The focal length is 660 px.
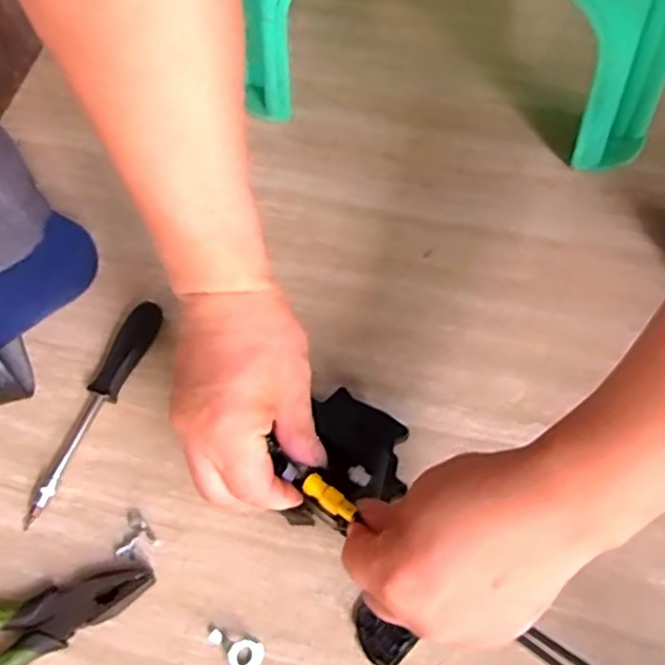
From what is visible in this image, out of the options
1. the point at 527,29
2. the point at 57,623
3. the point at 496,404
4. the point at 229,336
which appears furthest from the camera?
the point at 527,29

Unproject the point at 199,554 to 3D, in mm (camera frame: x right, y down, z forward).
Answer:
(-86, 145, 436)

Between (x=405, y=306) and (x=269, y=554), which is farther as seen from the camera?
(x=405, y=306)

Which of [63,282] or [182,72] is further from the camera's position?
[63,282]

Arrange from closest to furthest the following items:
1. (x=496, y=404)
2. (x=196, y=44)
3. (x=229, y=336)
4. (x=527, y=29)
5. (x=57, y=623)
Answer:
(x=196, y=44)
(x=229, y=336)
(x=57, y=623)
(x=496, y=404)
(x=527, y=29)

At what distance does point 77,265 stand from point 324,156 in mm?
220

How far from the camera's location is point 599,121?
0.503 metres

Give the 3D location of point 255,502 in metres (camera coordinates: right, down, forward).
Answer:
(-0.040, 0.088, 0.345)

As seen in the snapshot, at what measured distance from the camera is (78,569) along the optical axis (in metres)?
0.435

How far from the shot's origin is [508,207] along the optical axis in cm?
53.6

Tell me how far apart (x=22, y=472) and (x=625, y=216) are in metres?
0.492

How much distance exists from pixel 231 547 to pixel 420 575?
186 mm

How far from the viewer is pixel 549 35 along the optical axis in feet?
1.964

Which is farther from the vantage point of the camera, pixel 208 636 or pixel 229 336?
pixel 208 636

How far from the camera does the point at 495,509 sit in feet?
0.910

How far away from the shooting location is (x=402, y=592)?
0.947ft

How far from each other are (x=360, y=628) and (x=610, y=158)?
0.413 meters

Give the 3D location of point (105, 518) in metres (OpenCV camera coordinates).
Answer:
(-0.152, 0.125, 0.450)

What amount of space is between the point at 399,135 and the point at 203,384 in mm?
347

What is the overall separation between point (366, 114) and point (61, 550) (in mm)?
428

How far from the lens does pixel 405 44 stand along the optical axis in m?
0.641

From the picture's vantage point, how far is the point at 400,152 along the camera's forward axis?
572mm

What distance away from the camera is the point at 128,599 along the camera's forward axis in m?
0.419
